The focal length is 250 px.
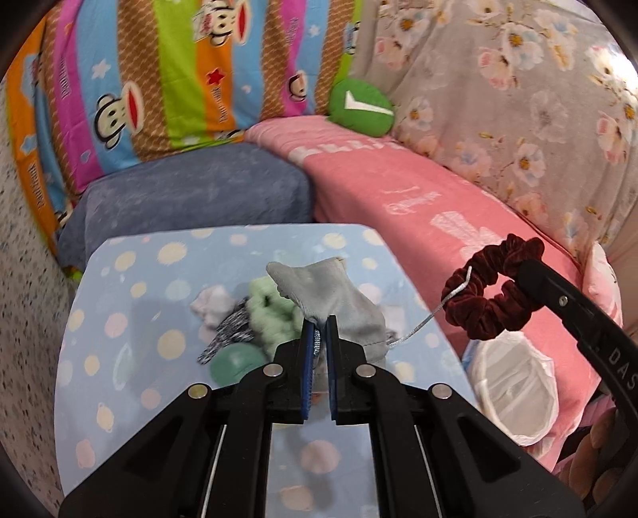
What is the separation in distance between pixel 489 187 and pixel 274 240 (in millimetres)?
990

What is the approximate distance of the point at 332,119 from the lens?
1.117 metres

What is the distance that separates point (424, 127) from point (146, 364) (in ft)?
4.302

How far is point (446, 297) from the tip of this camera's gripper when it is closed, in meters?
0.089

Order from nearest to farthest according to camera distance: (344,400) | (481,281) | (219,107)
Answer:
(344,400)
(481,281)
(219,107)

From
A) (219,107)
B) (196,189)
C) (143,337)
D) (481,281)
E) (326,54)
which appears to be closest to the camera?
(481,281)

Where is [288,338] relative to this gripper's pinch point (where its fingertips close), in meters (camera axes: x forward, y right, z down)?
(0.137, -0.036, 0.057)

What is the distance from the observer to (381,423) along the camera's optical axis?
54mm

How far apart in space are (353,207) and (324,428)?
54.4cm

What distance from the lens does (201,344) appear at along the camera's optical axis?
30.3cm

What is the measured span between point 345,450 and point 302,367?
0.252 meters

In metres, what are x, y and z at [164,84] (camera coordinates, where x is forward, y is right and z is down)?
(0.510, -0.492, -0.553)

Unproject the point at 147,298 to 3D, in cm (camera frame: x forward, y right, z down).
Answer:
(33.1, -28.7, 6.7)

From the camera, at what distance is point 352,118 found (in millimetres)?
1074

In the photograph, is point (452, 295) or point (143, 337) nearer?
point (452, 295)

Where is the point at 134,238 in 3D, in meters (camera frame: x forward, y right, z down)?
(0.422, -0.403, -0.044)

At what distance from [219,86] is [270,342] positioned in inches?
33.93

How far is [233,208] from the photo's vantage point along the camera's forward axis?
0.627 meters

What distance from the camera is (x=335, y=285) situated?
136 millimetres

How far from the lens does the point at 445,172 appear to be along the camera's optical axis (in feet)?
3.115

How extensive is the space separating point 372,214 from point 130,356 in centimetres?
60.1

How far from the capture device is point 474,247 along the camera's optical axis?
0.543 m

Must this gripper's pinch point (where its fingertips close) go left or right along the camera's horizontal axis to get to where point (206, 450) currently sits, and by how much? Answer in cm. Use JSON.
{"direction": "left", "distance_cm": 3.2}

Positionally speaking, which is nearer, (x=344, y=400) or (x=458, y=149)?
(x=344, y=400)

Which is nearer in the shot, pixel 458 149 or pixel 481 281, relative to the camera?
pixel 481 281

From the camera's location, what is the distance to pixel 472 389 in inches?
12.19

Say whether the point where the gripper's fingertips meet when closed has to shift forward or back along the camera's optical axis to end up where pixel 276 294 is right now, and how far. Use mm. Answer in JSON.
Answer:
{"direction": "forward", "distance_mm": 184}
